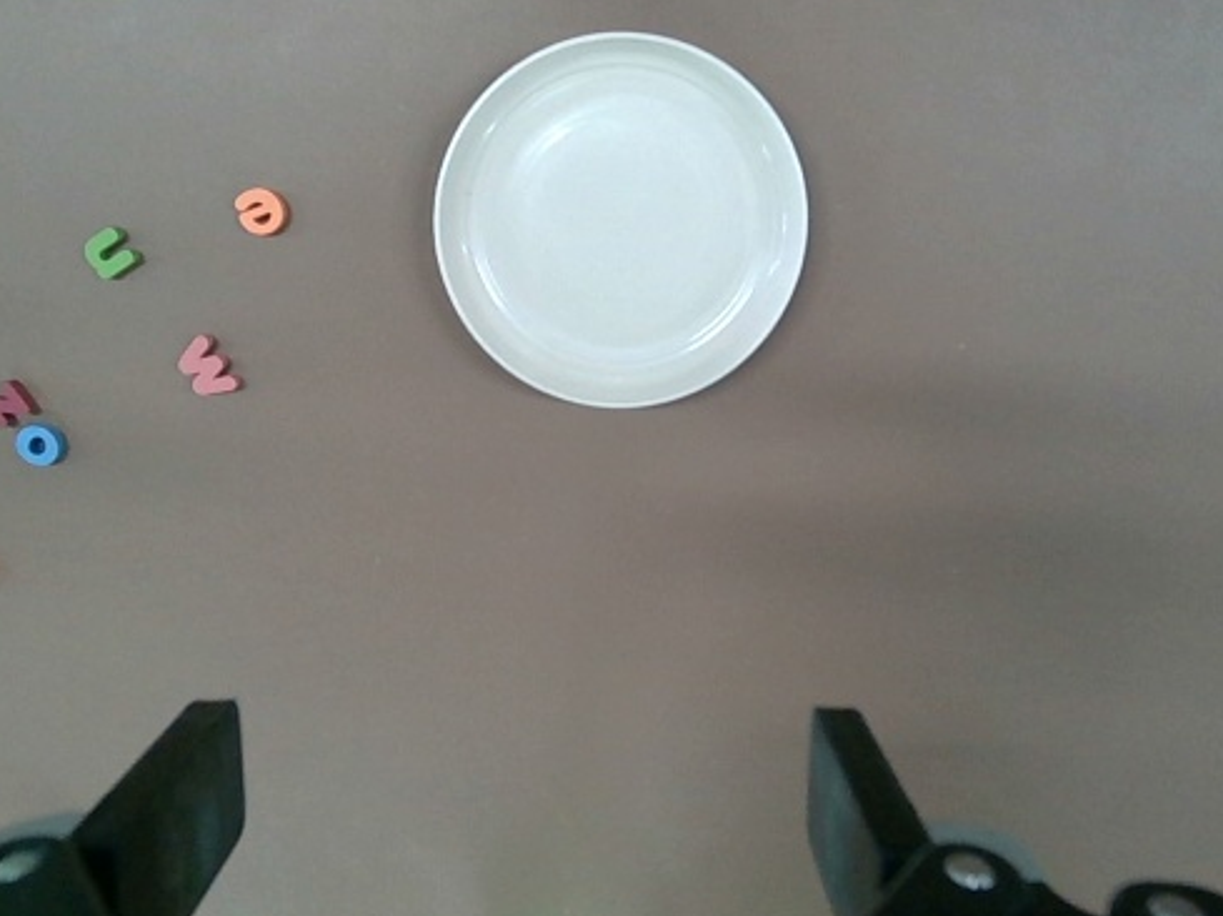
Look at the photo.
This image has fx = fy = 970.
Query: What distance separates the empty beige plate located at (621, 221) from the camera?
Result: ~534 millimetres
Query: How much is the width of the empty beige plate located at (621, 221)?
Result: ~200 millimetres
